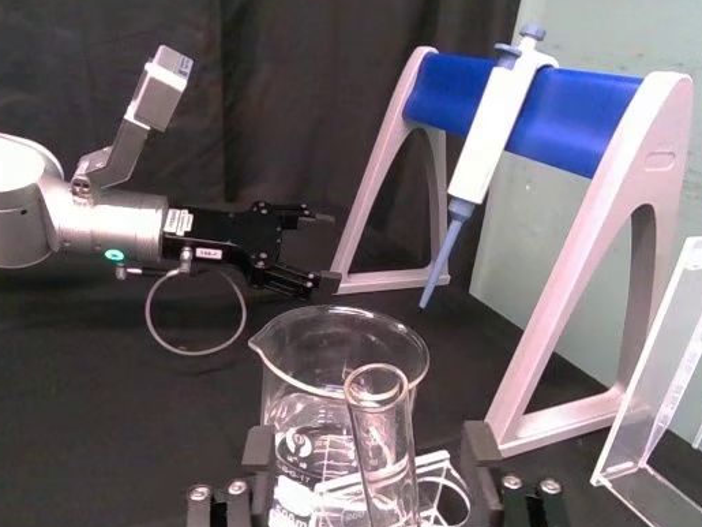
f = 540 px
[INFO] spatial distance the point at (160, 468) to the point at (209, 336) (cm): 17
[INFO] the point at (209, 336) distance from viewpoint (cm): 51
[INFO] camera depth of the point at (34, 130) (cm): 74
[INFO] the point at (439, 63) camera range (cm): 53
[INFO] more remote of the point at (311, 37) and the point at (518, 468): point at (311, 37)
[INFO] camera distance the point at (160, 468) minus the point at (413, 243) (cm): -69
